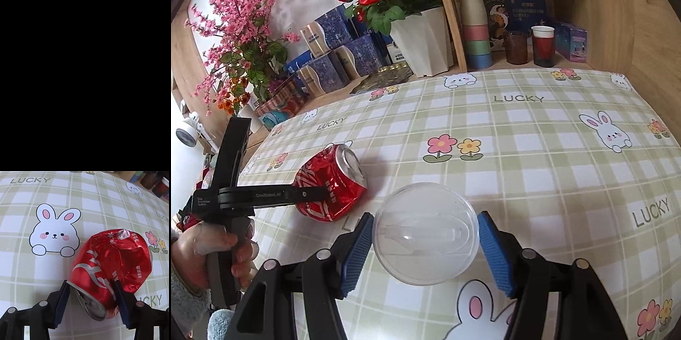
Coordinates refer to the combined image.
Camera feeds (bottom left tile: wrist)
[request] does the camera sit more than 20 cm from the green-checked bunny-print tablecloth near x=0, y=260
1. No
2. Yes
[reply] 1. No
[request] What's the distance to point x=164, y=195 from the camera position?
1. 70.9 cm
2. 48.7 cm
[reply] 2. 48.7 cm
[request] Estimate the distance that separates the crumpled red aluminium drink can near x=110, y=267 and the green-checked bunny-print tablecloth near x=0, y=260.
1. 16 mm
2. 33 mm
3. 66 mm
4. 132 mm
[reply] 4. 132 mm
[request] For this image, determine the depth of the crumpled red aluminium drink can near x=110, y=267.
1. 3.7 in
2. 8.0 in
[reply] 1. 3.7 in
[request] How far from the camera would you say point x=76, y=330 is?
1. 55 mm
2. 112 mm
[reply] 2. 112 mm
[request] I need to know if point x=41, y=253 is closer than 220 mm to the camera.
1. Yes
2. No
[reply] 1. Yes
